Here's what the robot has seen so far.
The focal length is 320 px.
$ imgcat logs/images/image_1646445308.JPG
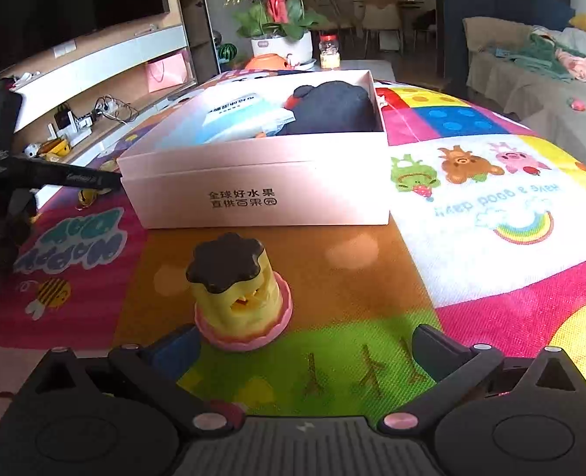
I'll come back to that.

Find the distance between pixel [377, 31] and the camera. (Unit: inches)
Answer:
127 inches
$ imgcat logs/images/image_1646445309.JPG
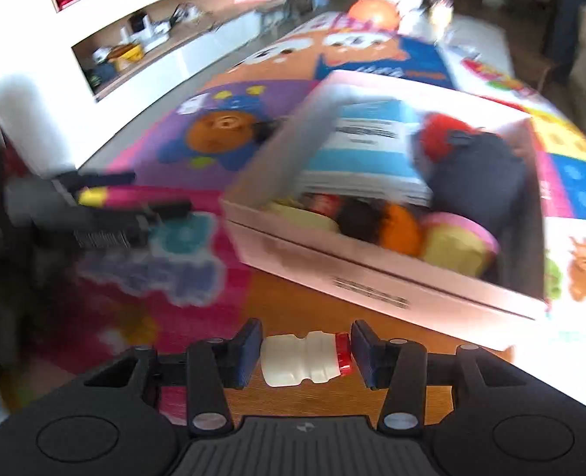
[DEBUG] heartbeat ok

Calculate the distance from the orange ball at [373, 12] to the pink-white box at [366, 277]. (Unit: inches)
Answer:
32 inches
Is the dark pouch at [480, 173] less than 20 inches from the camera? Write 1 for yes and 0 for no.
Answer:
1
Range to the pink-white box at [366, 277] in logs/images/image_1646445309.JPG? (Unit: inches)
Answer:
7 inches
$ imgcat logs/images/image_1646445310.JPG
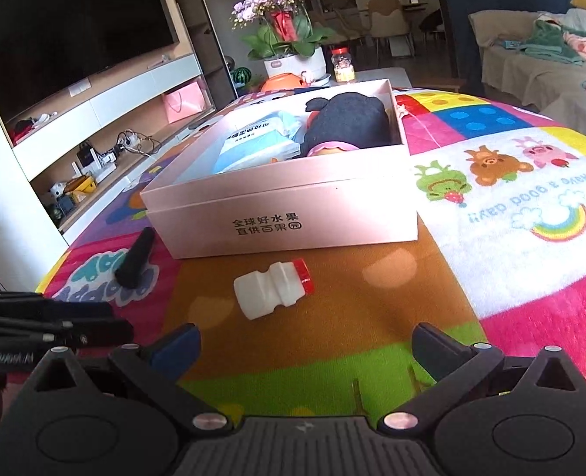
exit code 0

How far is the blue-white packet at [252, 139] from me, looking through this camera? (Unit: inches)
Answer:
11 inches
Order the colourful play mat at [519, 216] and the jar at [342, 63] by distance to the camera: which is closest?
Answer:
the colourful play mat
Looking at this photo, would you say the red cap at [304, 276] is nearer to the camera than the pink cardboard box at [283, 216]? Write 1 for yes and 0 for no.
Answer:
1
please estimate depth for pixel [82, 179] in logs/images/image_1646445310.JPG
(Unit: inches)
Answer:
63 inches
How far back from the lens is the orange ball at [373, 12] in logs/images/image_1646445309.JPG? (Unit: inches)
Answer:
27 inches
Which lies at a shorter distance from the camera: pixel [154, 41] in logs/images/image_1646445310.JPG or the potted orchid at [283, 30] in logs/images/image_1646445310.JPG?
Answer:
the potted orchid at [283, 30] in logs/images/image_1646445310.JPG
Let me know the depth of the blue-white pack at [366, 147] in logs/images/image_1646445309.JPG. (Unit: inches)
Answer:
9 inches
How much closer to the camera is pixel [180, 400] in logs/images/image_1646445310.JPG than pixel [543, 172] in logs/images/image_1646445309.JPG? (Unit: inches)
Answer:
8 inches
